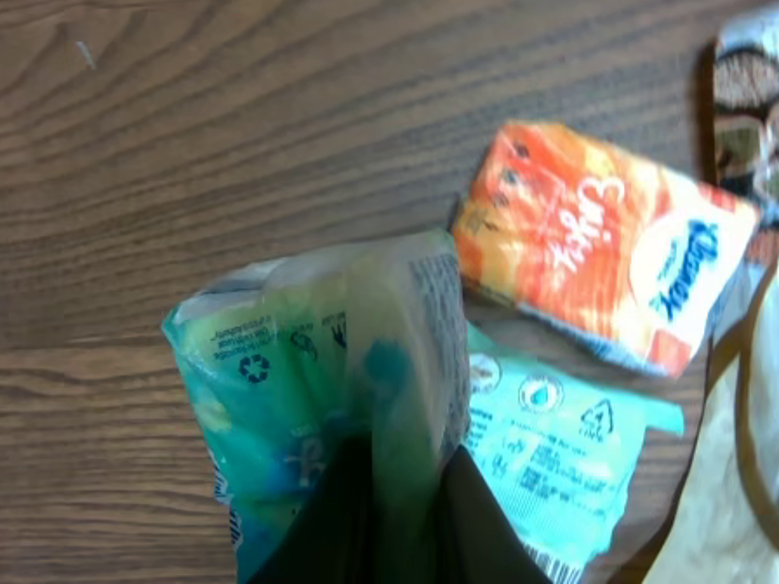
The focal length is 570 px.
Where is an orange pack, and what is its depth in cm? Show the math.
Location: (600, 242)
Opposite edges: (473, 184), (715, 299)
Apparent size = √((715 − 473)² + (299 − 184)²) = 268 px
True size ≈ 7.4 cm
Depth = focal length × true size ÷ apparent size = 570 × 7.4 ÷ 268 = 15.7 cm
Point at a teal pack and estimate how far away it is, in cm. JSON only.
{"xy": [559, 426], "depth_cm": 14.9}
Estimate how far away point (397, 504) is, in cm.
7.6
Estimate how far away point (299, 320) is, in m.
0.085
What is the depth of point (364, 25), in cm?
19.7
